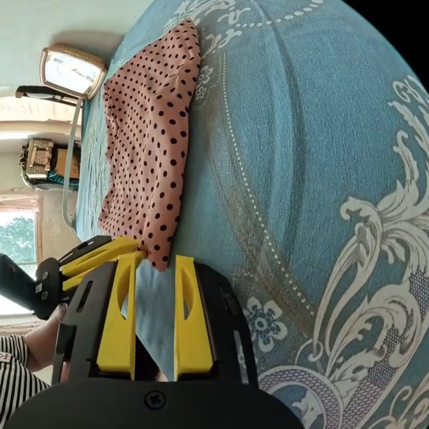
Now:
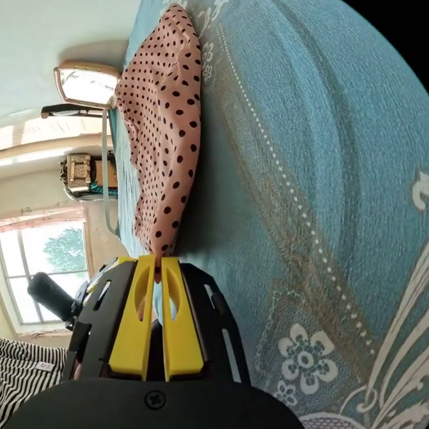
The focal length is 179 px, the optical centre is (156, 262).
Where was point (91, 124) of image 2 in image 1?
[62, 111]
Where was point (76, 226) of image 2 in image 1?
[27, 215]
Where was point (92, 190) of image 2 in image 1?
[50, 178]
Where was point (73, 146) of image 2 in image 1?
[38, 130]
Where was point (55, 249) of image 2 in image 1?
[3, 238]
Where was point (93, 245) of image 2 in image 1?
[43, 237]
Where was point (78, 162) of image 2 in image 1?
[40, 148]
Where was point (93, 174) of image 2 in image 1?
[53, 162]
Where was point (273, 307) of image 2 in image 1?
[233, 286]
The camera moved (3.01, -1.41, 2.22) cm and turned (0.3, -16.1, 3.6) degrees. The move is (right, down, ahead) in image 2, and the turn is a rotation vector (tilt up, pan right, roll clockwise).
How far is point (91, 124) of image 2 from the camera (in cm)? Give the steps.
Match in image 1: (62, 111)
Lens distortion: too large to triangulate
Depth by eye ~ 158.7 cm
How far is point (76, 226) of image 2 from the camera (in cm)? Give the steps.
Match in image 1: (27, 215)
Lens distortion: too large to triangulate
Depth by eye ~ 347.7 cm
